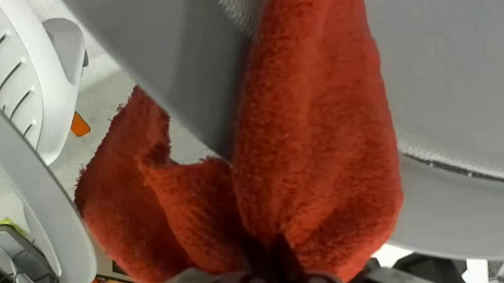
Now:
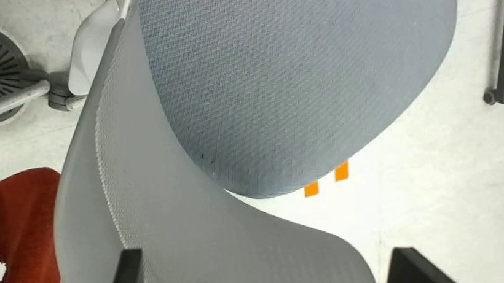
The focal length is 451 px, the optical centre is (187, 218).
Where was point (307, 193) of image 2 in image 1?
out of view
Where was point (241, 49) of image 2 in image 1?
out of view
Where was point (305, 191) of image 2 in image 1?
out of view
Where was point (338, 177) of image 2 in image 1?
out of view
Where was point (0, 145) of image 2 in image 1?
out of view
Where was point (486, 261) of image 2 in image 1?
out of view
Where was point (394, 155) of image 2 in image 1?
out of view
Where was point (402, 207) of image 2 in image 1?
out of view
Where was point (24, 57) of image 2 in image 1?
out of view
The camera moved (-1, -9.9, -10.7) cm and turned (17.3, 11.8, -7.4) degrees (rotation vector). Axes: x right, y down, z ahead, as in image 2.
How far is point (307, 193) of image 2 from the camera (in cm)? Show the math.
In image 1: out of view, so can't triangulate
Depth by eye ≈ 145.0 cm
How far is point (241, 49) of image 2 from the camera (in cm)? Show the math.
In image 1: out of view, so can't triangulate
Depth by eye ≈ 64.5 cm
